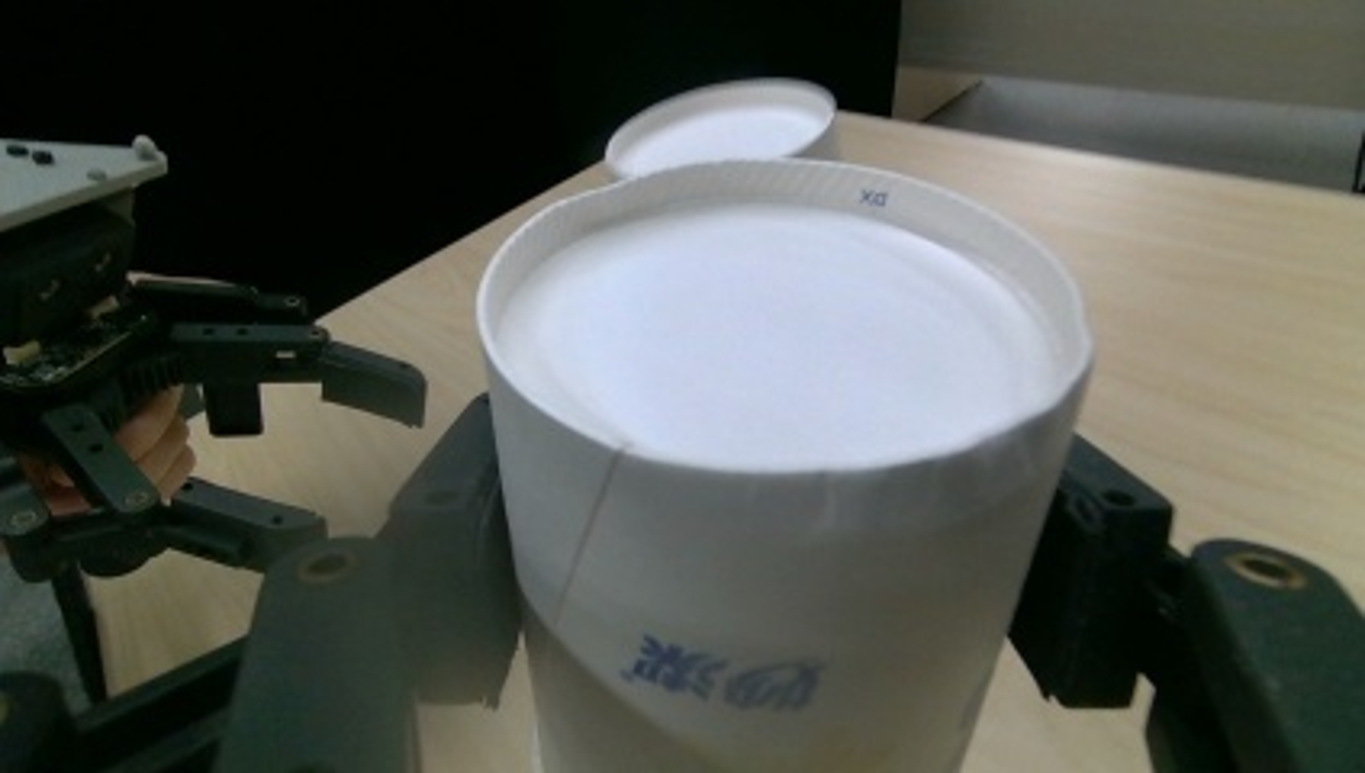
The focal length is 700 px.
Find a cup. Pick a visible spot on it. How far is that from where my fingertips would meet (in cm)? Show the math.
Where the fingertips would meet: at (736, 426), depth ≈ 11.2 cm
Cup: at (774, 484), depth ≈ 5.2 cm
Forward = object depth − fingertip depth = 5.2 − 11.2 = -6.0 cm
Right of the fingertips ≈ -0.2 cm
Down from the fingertips ≈ 0.1 cm
Straight-line distance = √(forward² + right² + down²) = √((-6.0)² + (-0.2)² + 0.1²) = 6.0 cm
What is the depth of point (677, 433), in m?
0.061
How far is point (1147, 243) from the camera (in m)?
0.378
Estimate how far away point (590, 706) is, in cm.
7.1
